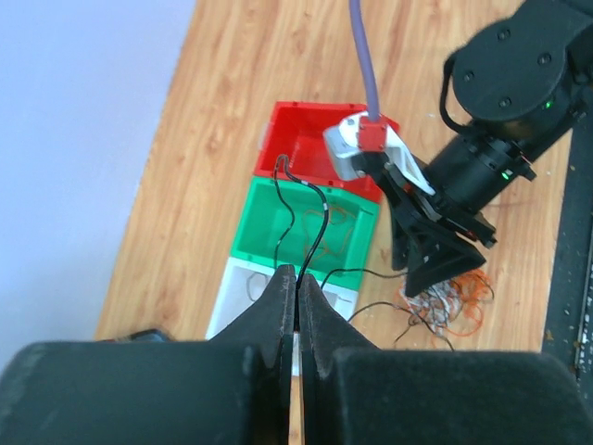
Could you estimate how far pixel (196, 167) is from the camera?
around 29.0 in
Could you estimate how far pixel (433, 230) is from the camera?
around 12.0 in
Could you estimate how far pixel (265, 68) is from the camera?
around 28.7 in
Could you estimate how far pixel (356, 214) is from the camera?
around 22.6 in
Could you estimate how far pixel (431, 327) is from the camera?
around 20.2 in
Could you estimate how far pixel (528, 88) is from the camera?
around 8.4 in
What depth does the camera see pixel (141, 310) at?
around 27.9 in
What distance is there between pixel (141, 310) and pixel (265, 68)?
around 19.2 in
